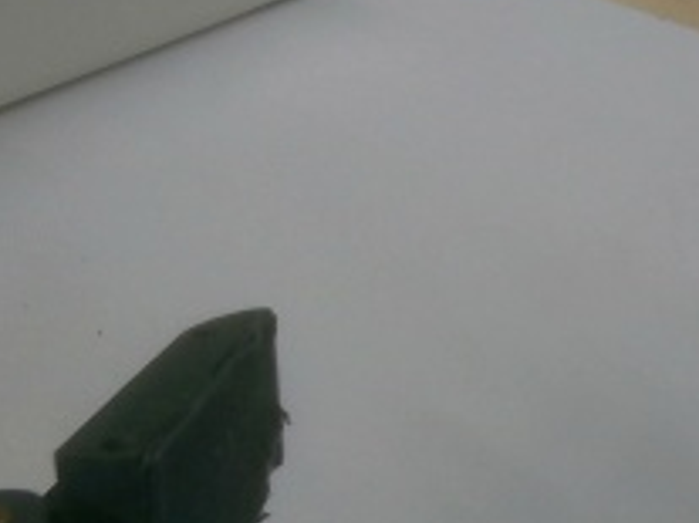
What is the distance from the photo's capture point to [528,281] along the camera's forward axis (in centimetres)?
26.3

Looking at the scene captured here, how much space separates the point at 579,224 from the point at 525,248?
0.03m

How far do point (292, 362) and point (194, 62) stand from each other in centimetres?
21.4

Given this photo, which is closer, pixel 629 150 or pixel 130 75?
pixel 629 150

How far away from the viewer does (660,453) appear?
20.4cm

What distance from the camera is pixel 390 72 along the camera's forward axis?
15.01 inches

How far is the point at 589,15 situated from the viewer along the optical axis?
41.5 centimetres

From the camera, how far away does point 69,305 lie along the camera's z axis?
27.8 centimetres

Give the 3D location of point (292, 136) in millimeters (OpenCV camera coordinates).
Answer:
(-24, -56, 345)

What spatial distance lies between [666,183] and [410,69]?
14.9 cm

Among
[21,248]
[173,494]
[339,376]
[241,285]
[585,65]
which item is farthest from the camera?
[585,65]

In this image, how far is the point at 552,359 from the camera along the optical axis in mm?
235

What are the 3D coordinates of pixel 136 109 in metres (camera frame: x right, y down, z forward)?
(-0.098, -0.071, 0.371)

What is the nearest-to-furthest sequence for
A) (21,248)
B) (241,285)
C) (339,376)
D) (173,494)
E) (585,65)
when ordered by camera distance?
(173,494) < (339,376) < (241,285) < (21,248) < (585,65)

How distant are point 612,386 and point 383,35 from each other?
257 mm

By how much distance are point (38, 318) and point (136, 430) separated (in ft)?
0.72

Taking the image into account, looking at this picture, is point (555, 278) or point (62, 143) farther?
point (62, 143)

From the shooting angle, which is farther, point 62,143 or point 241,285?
point 62,143

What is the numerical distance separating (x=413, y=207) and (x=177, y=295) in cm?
9.7

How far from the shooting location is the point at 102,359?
0.26 meters

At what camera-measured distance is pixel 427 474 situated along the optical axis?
210 mm

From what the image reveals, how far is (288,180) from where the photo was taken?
0.32m

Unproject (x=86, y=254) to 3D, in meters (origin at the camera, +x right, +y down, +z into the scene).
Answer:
(-0.097, -0.002, 0.297)
